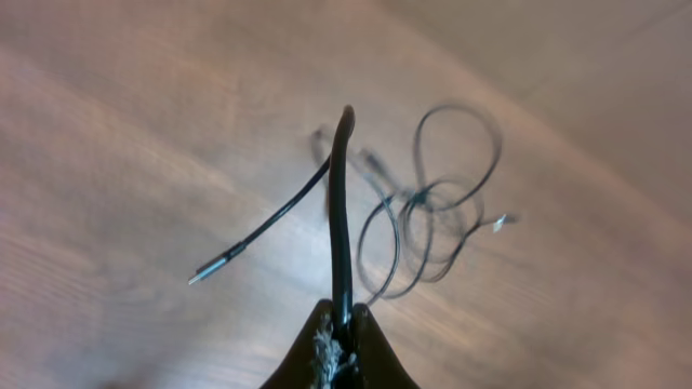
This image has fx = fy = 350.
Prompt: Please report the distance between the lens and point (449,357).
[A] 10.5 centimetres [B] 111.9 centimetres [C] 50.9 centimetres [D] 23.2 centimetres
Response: C

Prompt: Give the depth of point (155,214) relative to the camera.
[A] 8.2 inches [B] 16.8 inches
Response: B

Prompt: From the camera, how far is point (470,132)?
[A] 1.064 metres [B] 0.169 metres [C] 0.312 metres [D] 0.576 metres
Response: D

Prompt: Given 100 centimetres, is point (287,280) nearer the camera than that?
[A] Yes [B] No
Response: A

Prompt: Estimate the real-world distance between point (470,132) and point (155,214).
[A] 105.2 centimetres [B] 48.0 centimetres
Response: B

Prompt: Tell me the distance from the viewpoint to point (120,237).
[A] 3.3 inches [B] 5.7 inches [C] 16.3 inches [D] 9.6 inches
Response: C

